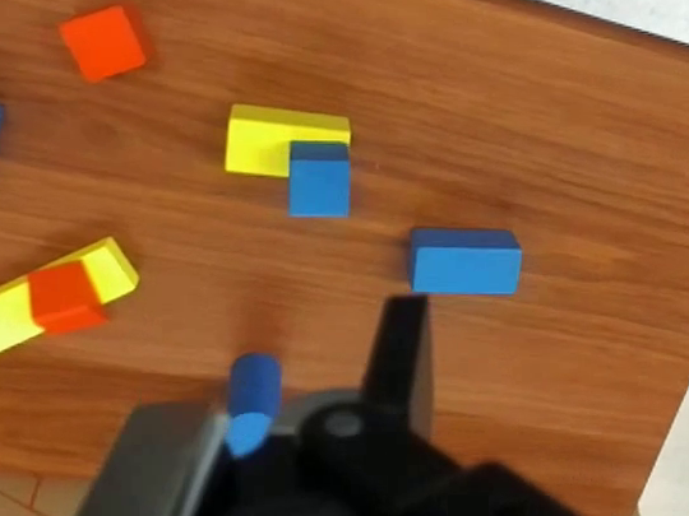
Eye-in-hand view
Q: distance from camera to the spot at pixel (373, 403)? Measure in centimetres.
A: I'd say 12 centimetres.
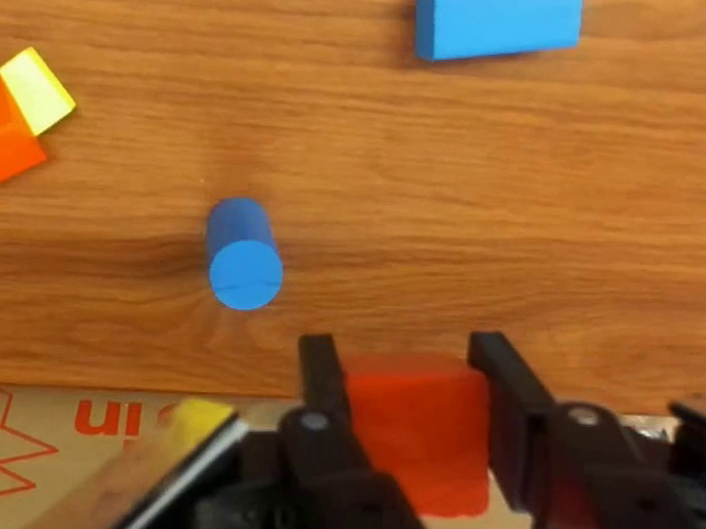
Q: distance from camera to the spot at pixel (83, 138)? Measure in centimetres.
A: I'd say 32 centimetres.
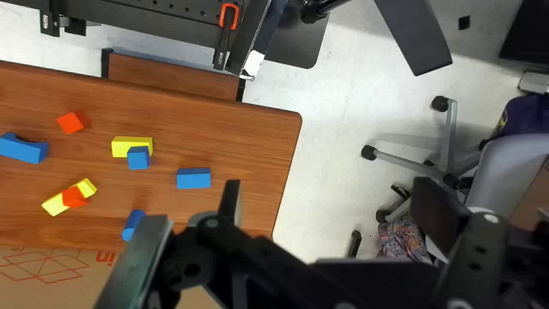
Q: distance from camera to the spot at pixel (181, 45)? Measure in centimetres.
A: I'd say 120 centimetres.
